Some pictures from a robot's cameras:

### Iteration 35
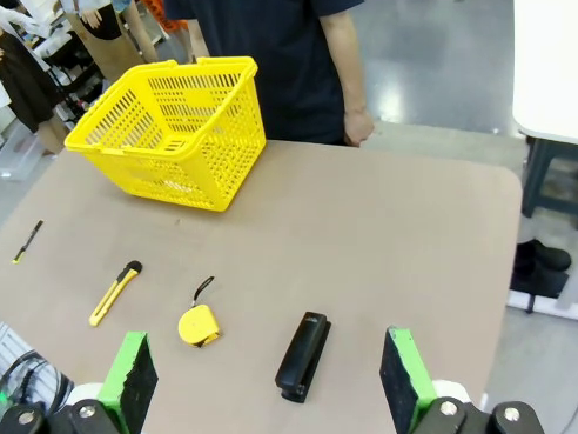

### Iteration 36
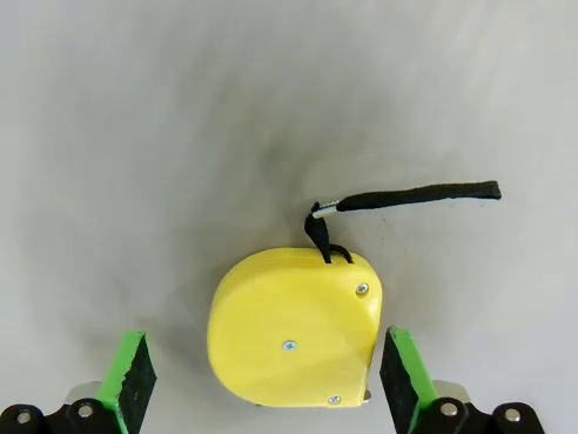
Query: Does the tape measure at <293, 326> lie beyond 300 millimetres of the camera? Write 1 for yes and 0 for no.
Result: 0
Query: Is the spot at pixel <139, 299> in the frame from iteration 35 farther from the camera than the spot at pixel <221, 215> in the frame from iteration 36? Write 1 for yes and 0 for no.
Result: 1
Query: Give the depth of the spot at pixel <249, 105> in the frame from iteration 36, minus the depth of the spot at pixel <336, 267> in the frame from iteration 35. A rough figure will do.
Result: -508 millimetres.
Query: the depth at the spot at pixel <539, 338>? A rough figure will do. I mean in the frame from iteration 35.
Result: 1272 millimetres.
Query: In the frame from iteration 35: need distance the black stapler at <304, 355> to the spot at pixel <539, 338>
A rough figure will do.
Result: 1168 millimetres.
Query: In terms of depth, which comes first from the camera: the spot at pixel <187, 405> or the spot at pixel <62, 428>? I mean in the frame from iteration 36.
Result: The spot at pixel <62, 428>.
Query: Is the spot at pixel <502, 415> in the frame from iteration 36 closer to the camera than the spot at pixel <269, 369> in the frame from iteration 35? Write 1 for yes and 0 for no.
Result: 1
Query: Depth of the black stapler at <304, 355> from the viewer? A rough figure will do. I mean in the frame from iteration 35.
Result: 523 millimetres.
